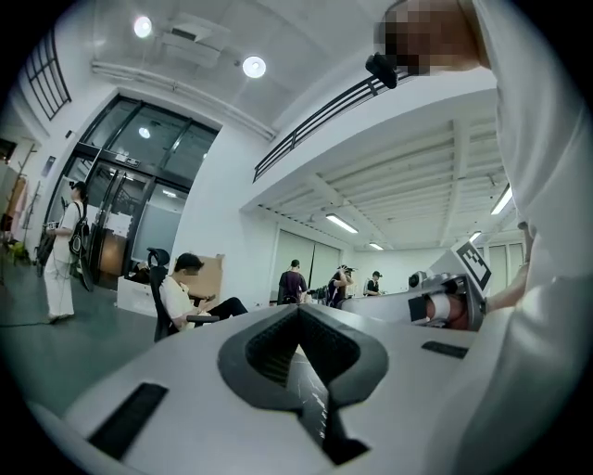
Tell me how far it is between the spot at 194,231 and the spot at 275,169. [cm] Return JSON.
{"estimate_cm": 211}
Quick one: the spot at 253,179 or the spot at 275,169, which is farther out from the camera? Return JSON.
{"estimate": "spot at 253,179"}
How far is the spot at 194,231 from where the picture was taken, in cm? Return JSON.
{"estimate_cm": 255}
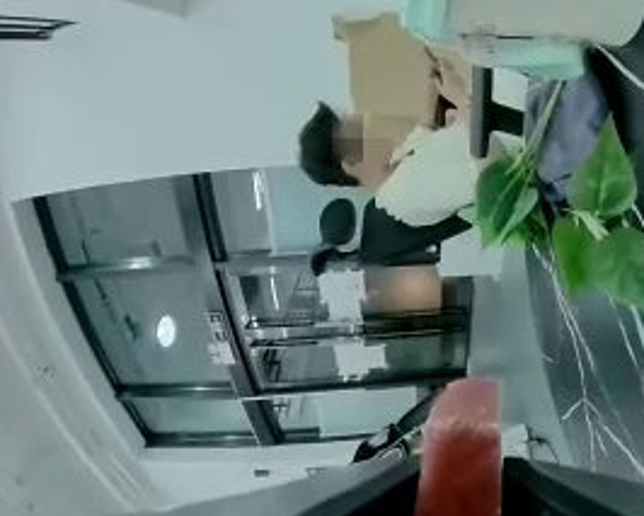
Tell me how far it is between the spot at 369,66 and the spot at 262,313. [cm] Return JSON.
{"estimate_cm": 267}
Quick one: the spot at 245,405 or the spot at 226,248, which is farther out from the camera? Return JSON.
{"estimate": "spot at 245,405"}
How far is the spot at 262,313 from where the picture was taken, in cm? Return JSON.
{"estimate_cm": 410}
